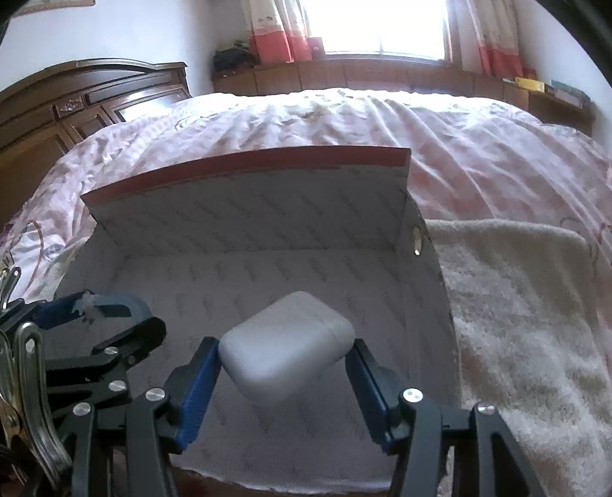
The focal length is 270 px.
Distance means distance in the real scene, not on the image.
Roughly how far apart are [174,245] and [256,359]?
173 millimetres

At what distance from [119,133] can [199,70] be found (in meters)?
1.632

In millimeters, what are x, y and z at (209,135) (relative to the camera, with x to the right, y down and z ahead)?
(-179, -222, 451)

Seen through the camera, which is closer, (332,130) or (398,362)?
(398,362)

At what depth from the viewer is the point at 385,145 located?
309mm

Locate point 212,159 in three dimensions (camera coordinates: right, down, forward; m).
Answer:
(-0.059, -0.058, 0.156)

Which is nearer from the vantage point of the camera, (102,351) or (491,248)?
(102,351)

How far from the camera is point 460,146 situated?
0.982 ft

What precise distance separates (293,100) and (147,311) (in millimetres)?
529

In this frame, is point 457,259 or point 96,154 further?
point 96,154

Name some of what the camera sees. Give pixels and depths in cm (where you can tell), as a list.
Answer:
- white earbud case [288,347]: 9.4 cm
- cream fluffy towel [529,325]
- dark wooden headboard [56,110]

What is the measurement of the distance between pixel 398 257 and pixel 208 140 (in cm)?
40.3

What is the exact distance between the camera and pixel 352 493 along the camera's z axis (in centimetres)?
6.1

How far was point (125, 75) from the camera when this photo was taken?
38.76 inches

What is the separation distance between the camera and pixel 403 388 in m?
0.077

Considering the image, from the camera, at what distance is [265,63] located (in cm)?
189.6

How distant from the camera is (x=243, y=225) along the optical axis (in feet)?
0.648

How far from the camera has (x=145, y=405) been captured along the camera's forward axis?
0.192ft
